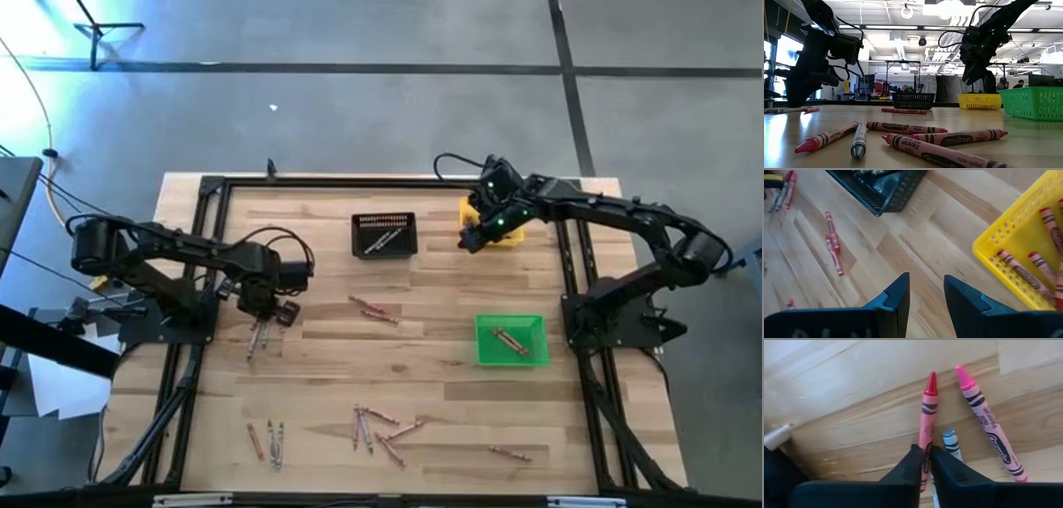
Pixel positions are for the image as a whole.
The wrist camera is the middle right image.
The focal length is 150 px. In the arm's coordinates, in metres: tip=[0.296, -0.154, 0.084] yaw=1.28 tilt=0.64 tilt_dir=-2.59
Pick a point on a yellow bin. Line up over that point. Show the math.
Yellow bin: at (1025, 240)
Where the gripper would land: (961, 272)
Error right in the image ≈ 0.068 m
Error up in the image ≈ 0.036 m
Image right, in the arm's axes = (cos(yaw), sin(yaw)) = (cos(1.28), sin(1.28)) = (0.287, 0.958)
Image up, in the arm's axes = (-sin(yaw), cos(yaw)) = (-0.958, 0.287)
Move = error right · image right + error up · image up = 0.068 · (0.287, 0.958) + 0.036 · (-0.958, 0.287) = (-0.015, 0.075) m
Target = tip + move = (0.296, -0.154) + (-0.015, 0.075) = (0.281, -0.079) m
Length of the move = √((-0.015)² + 0.075²) = 0.076 m
Already lined up (within 0.02 m)? 0.076 ≥ 0.02, so no
